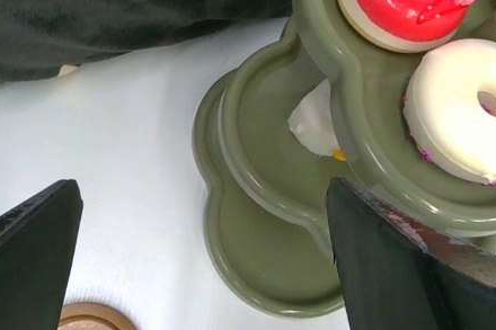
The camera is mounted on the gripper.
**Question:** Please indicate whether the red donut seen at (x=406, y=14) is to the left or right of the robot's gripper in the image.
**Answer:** right

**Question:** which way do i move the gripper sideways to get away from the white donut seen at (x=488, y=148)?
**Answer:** left

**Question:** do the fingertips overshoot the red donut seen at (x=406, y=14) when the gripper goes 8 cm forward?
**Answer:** no

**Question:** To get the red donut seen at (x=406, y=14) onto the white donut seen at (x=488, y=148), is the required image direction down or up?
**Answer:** down

